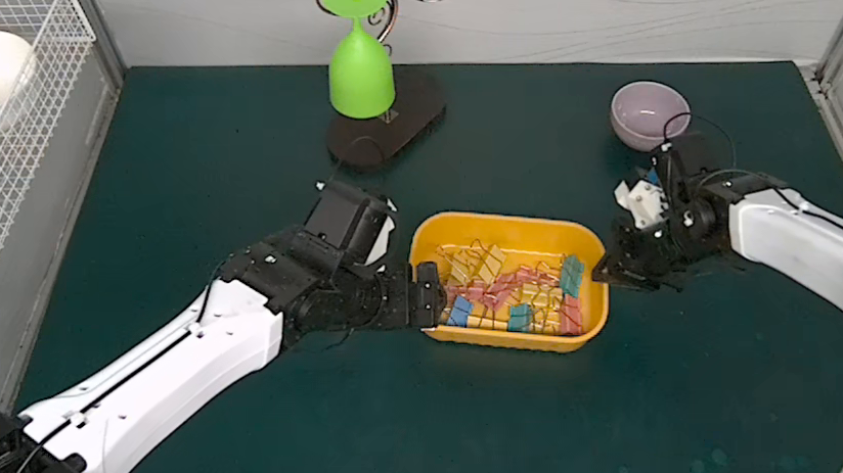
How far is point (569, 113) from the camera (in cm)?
118.4
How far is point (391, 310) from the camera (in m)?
0.740
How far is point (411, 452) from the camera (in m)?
0.851
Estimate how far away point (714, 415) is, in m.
0.886
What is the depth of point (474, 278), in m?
0.970
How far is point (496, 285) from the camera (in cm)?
96.4
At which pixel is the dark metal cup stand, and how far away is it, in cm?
(420, 104), 118.3 cm
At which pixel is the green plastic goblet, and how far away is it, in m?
(362, 67), 0.914 m
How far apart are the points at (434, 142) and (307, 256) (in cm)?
53.1
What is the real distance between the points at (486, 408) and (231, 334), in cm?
46.3
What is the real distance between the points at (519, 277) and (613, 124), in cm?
29.0
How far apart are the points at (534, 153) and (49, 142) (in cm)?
68.7
